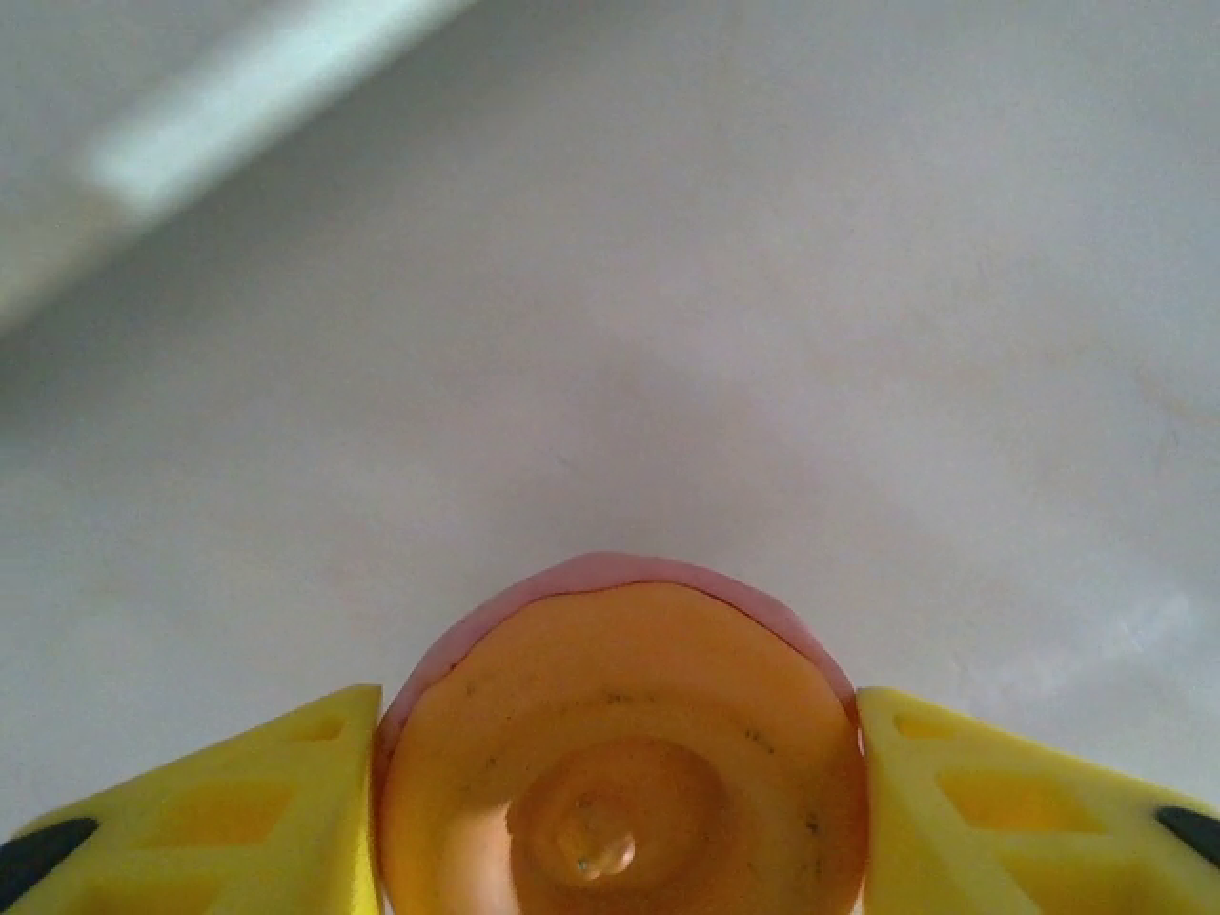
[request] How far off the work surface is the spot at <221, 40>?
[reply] ~6.5 cm
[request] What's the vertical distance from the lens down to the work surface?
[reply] ~15.1 cm
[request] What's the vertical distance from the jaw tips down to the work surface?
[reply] ~6.0 cm
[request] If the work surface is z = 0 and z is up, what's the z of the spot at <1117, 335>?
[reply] ~0.0 cm
